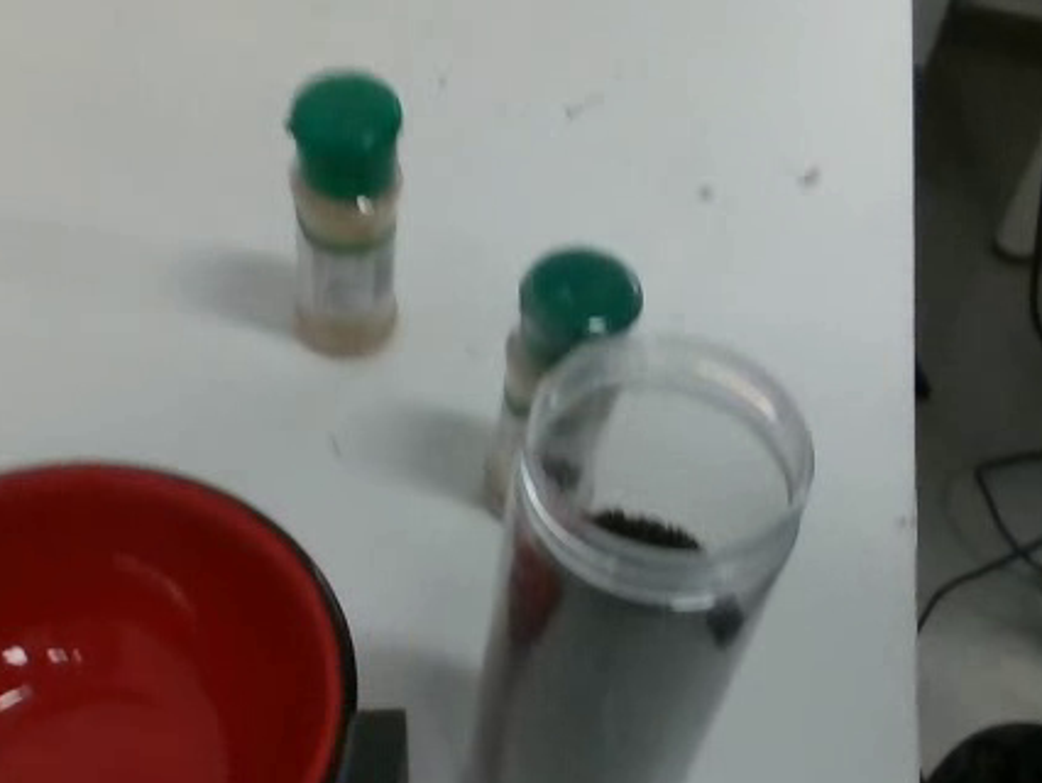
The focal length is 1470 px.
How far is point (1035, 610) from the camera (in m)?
1.187
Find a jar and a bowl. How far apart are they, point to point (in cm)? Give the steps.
Jar: at (632, 639), depth: about 32.0 cm
Bowl: at (30, 696), depth: about 45.4 cm
Offset across the image: about 17.3 cm
Depth offset = 45.4 - 32.0 = 13.4 cm
Straight-line distance = sqrt(offset across the image^2 + depth offset^2) = sqrt(17.3^2 + 13.4^2) = 21.9 cm
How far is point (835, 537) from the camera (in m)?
0.524
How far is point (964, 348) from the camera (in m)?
1.328
